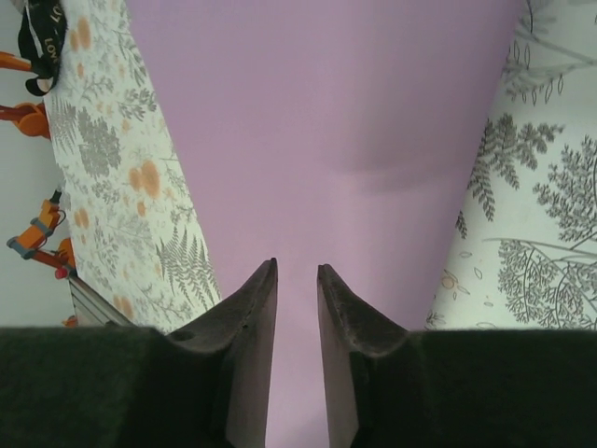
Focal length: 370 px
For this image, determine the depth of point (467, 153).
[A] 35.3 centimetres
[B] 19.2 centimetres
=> [B]
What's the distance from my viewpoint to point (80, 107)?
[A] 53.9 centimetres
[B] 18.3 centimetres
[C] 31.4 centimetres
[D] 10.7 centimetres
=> [A]
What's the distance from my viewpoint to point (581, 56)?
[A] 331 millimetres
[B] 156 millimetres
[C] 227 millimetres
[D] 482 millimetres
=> [B]
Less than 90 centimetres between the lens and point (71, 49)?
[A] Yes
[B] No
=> [A]
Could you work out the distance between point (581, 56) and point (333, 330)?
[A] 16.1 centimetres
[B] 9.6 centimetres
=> [A]
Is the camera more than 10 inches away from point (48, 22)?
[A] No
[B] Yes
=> [B]
